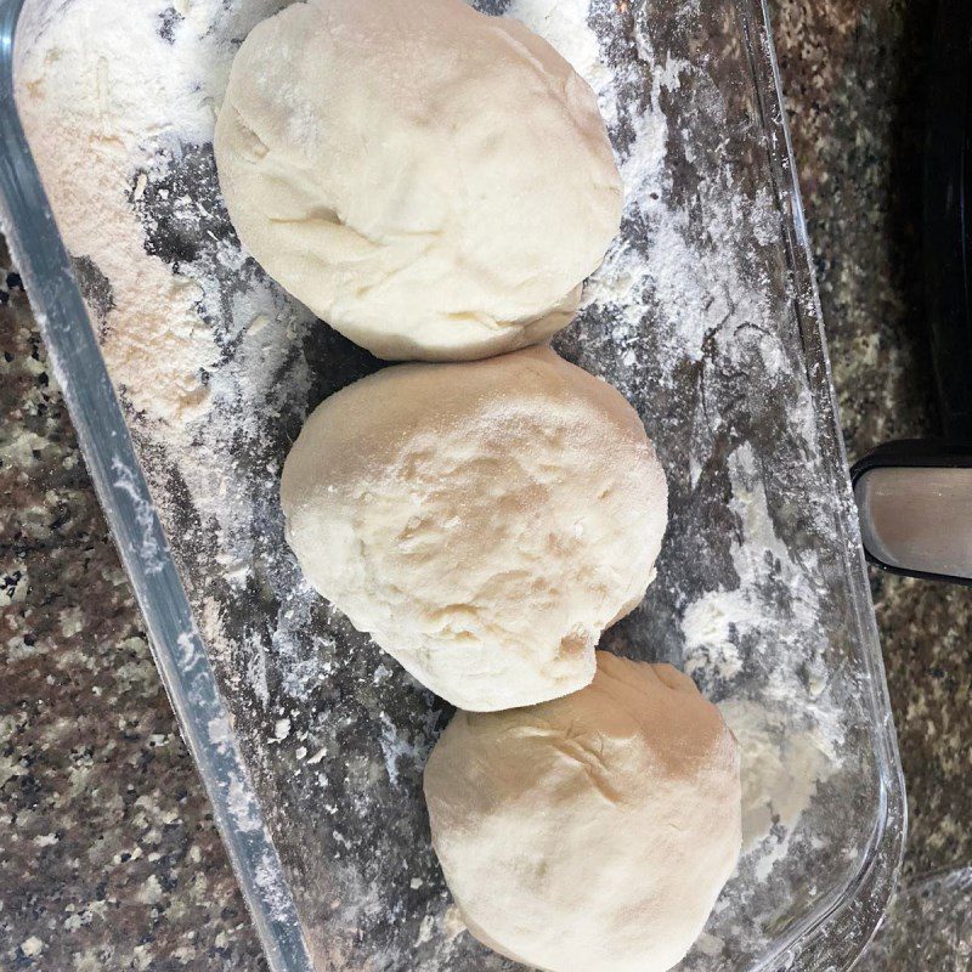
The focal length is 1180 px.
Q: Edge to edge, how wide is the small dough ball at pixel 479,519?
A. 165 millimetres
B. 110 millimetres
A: B
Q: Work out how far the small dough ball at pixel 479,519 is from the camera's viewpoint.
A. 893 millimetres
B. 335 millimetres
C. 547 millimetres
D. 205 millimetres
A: B
